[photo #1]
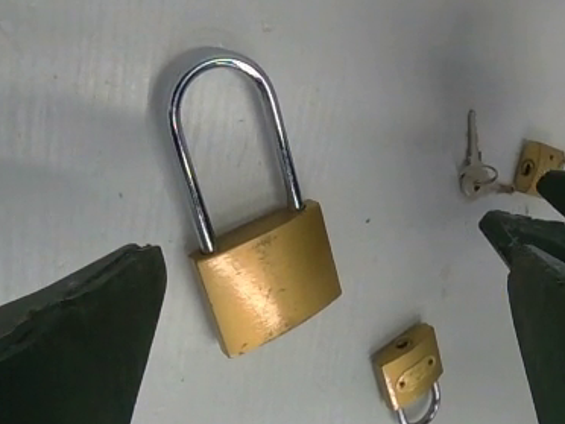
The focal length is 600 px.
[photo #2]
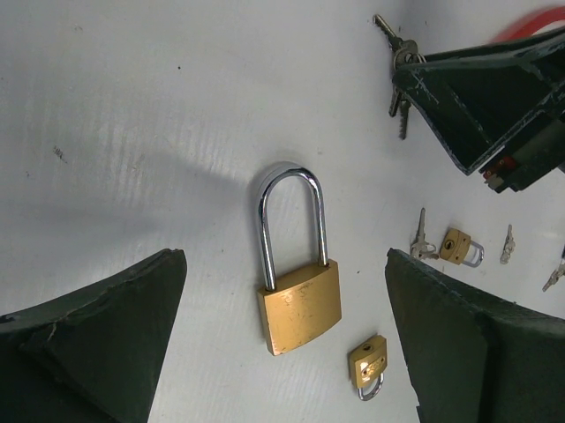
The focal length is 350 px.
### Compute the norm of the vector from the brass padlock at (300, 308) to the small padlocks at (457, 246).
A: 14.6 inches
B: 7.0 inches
B

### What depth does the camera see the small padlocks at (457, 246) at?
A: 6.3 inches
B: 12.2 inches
B

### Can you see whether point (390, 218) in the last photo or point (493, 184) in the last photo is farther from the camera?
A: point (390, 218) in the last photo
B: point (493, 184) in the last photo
A

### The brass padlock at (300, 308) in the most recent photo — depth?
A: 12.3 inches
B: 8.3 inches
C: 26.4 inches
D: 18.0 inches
B

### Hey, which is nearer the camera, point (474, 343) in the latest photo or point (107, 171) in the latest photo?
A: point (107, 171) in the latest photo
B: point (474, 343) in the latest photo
B

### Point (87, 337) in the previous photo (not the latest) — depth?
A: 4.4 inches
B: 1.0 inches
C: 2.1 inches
A

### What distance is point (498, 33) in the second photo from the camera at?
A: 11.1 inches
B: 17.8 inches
A

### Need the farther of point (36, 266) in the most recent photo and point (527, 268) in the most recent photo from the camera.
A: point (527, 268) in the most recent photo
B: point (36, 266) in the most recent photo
A

